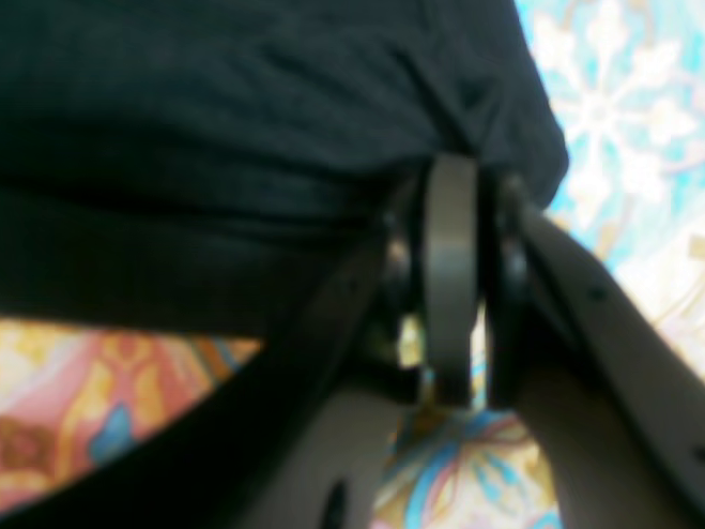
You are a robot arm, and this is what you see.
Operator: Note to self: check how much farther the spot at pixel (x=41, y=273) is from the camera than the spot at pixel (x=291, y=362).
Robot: by 8 centimetres
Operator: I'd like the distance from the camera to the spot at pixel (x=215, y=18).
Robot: Somewhere near 15 centimetres.
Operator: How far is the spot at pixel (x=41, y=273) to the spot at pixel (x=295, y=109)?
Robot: It comes to 7 centimetres.
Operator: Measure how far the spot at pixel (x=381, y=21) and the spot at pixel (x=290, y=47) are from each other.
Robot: It comes to 2 centimetres.
